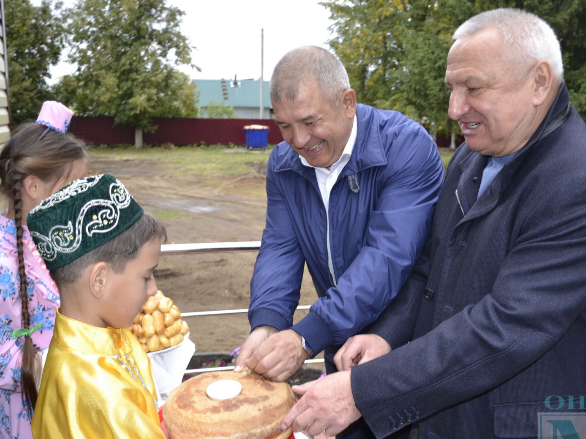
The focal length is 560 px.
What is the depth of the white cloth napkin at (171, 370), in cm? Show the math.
Opposite edges: (189, 334), (158, 407)
Actual size ≈ 31.5 cm
Size in the image = sqrt((189 - 158)^2 + (407 - 334)^2) = 79 px
Depth = focal length * actual size / size in the image = 560 * 31.5 / 79 = 223.3 cm
